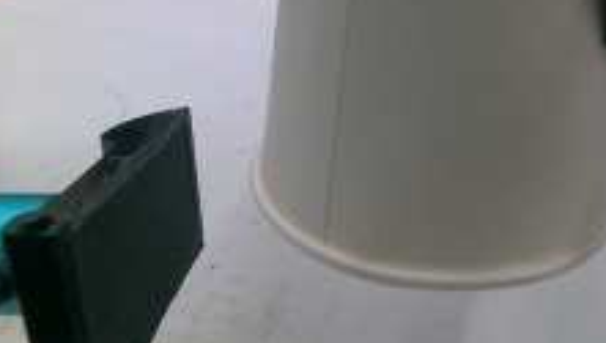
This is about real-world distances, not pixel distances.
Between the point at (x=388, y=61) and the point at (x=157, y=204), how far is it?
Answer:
Approximately 1.7 inches.
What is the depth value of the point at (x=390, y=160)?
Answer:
Looks like 4.0 inches.
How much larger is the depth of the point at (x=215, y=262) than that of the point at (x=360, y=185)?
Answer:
Just about 6.5 inches.
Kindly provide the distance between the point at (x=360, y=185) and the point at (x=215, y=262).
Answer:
It comes to 6.9 inches.
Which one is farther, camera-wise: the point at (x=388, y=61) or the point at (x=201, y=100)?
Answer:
I'd go with the point at (x=201, y=100).
